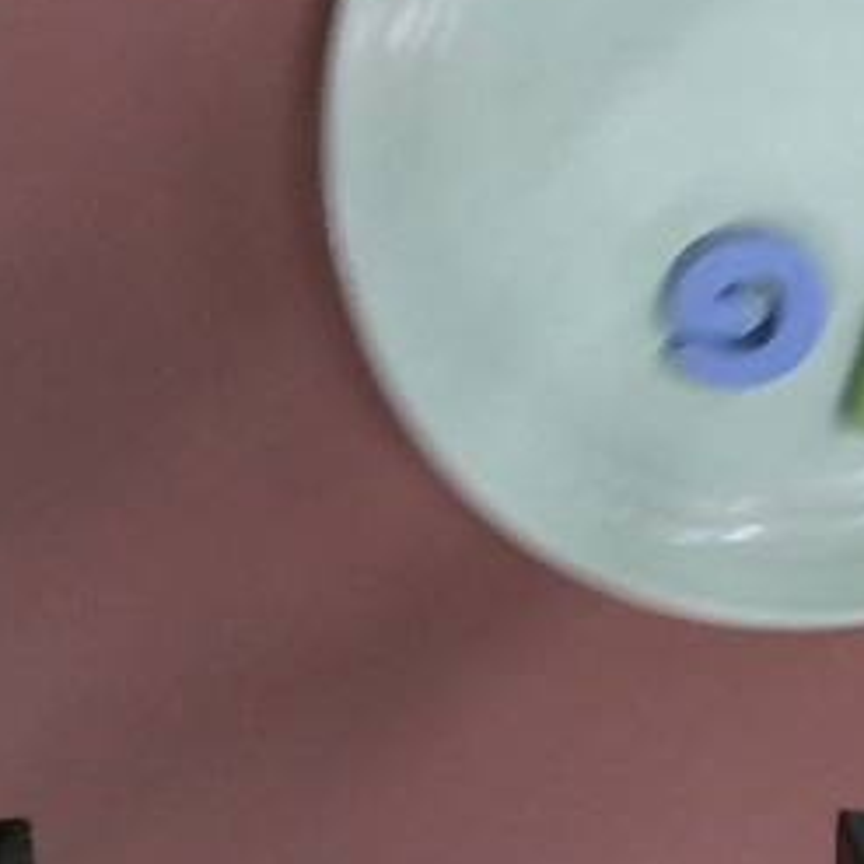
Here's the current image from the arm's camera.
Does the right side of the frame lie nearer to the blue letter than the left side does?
yes
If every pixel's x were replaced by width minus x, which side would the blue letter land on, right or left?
left
